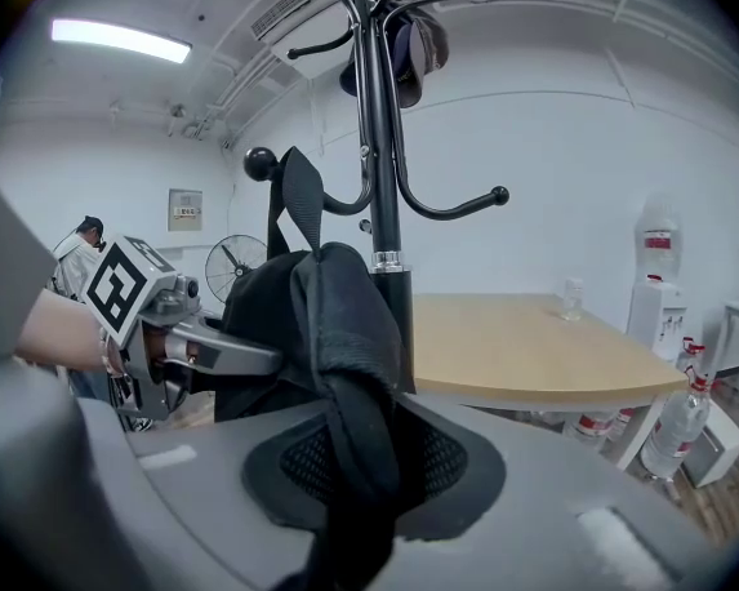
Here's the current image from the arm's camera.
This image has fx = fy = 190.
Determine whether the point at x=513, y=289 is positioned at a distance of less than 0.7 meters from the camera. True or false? false
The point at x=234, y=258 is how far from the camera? around 1.754 meters
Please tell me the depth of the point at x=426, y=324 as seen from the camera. around 0.702 meters
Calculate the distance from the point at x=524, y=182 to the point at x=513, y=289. around 0.664 meters
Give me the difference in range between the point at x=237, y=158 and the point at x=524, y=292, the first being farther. around 1.087 meters
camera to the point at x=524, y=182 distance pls around 0.872 meters
